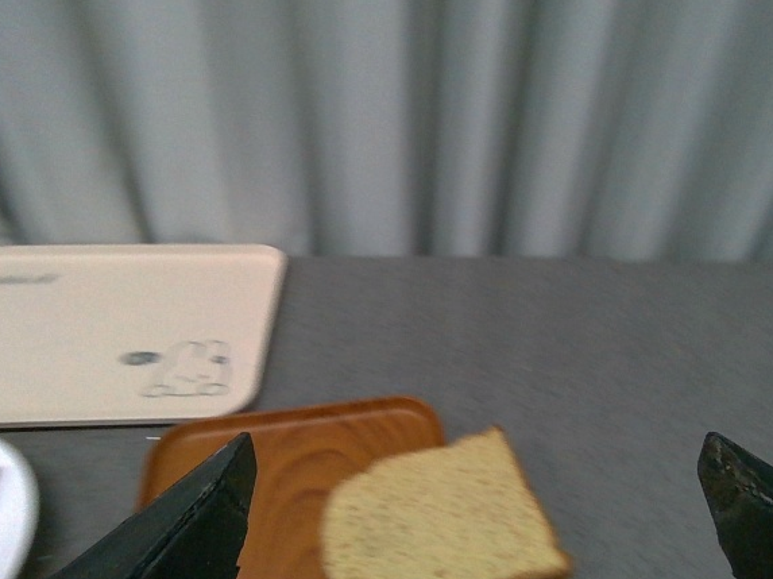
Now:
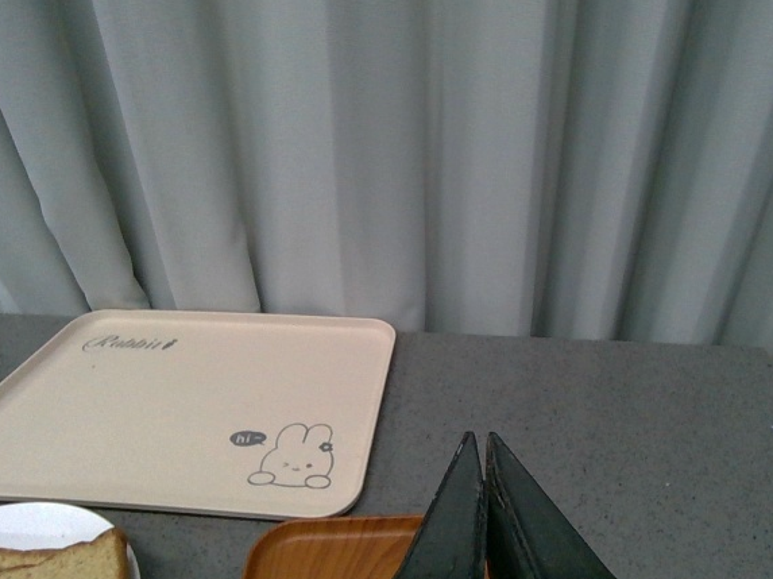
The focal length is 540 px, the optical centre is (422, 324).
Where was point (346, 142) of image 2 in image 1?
[217, 63]
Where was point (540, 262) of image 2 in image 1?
[417, 185]
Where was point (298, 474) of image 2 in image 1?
[195, 384]
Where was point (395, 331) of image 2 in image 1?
[286, 256]
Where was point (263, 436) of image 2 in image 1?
[155, 355]
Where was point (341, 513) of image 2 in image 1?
[236, 411]
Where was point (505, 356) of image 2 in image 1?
[388, 274]
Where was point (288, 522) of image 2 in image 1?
[185, 424]
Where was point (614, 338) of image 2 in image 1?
[489, 254]
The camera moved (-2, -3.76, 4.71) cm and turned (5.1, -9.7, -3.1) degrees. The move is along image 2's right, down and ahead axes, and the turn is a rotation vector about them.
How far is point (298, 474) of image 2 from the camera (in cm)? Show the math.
Same point in image 1: (195, 384)
Lens distortion: small
Without the rotation = (195, 384) rotated by (-5.1, 9.7, 3.1) degrees = (290, 419)
Disparity in y = 419 - 474 = -55 px
Pixels from centre = 419 - 324 = 95 px
Depth = (focal length * move down - pixels from centre * move ahead) / disparity = (540 * (-3.76) - 95 * 4.71) / (-55) = (-2030.4 - 447.45) / (-55) = -2477.85 / (-55) = 45.1 cm
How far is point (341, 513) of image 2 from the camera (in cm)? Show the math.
Same point in image 1: (236, 411)
Lens distortion: small
Without the rotation = (236, 411) rotated by (-5.1, 9.7, 3.1) degrees = (326, 449)
Disparity in y = 449 - 513 = -64 px
Pixels from centre = 449 - 324 = 125 px
Depth = (focal length * move down - pixels from centre * move ahead) / disparity = (540 * (-3.76) - 125 * 4.71) / (-64) = (-2030.4 - 588.75) / (-64) = -2619.15 / (-64) = 40.9 cm
